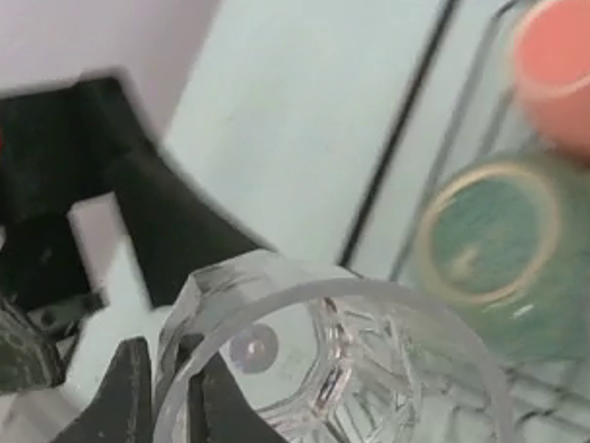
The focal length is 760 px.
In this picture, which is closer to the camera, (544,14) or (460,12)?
(544,14)

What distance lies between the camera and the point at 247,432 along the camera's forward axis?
96mm

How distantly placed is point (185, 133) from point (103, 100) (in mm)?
493

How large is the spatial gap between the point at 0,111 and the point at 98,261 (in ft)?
1.915

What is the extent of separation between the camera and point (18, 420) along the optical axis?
826mm

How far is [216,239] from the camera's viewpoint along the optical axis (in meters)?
0.265

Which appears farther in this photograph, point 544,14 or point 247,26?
point 247,26

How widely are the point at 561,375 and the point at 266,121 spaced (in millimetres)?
361

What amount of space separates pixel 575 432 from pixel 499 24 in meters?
0.284

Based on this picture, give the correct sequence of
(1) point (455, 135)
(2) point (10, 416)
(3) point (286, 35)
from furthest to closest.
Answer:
(2) point (10, 416)
(3) point (286, 35)
(1) point (455, 135)

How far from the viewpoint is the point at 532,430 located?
1.457 ft

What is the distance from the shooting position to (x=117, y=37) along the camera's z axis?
83.2 cm

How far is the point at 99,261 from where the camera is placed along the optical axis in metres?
0.848

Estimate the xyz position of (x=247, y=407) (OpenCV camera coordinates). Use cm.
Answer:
(-0.7, 2.6, 10.6)

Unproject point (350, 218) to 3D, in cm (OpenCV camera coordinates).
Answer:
(4.0, -0.2, 59.2)

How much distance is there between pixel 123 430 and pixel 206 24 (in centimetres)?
85.1

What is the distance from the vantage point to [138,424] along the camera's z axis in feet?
0.316

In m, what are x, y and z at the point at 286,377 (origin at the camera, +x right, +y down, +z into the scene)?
(-0.002, 0.037, 0.180)

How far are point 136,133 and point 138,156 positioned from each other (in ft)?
0.047

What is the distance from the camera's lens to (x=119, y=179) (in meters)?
0.297

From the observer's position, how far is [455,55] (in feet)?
1.900

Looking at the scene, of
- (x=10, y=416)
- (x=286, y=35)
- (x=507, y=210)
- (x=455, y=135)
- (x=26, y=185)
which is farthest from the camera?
(x=10, y=416)

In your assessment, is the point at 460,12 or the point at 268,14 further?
the point at 268,14
